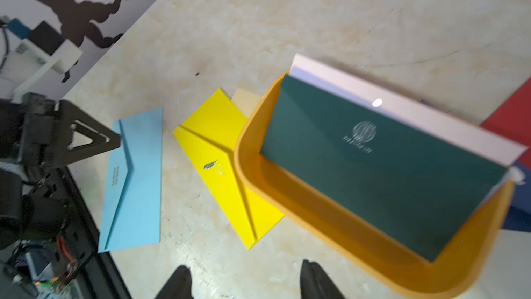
With depth held fixed, what translation aligns the gripper with the orange storage box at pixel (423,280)? Tell me briefly.
Correction is 163 mm to the right and 116 mm down.
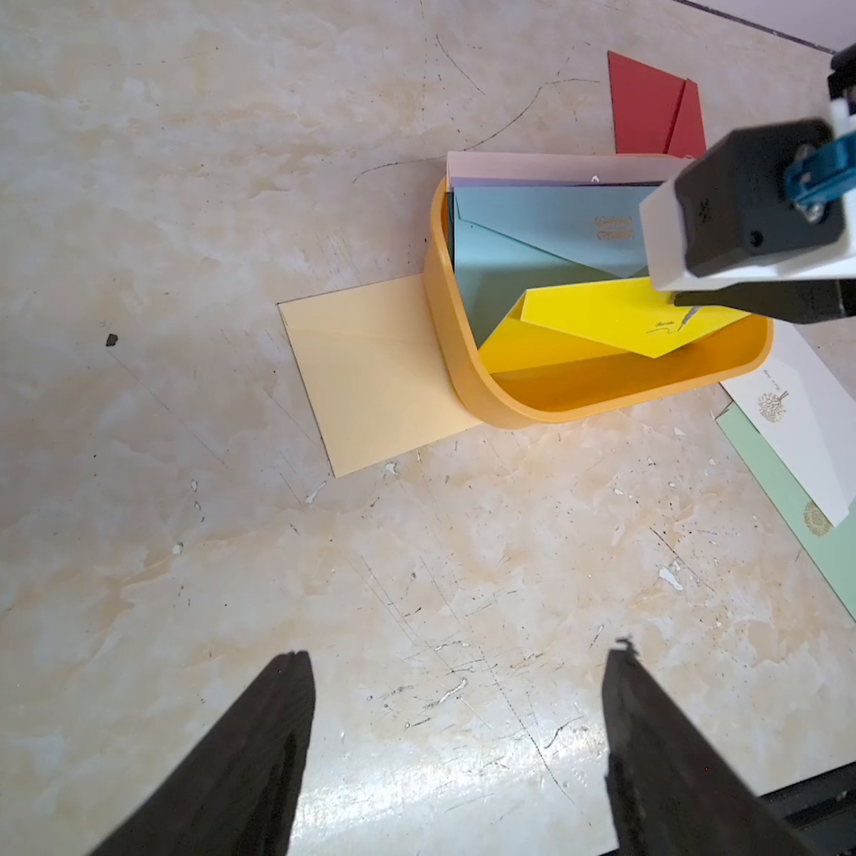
With depth held fixed, what translation aligns the gripper with the yellow envelope at pixel (586,319)? Tell me briefly.
Correction is 74 mm to the right and 15 mm up.
